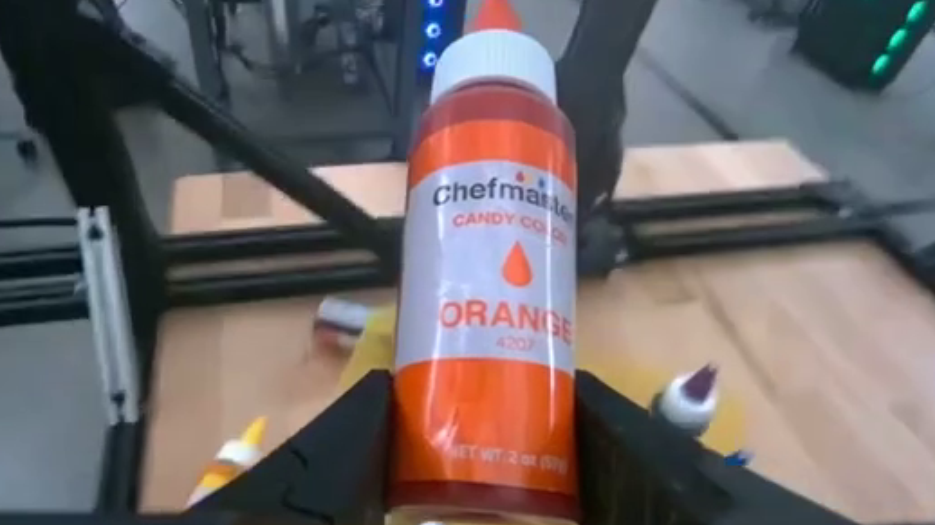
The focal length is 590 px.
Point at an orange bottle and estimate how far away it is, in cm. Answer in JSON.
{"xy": [488, 276], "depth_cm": 9.1}
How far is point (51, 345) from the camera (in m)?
1.499
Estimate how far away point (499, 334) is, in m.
0.088
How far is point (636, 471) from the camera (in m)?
0.074
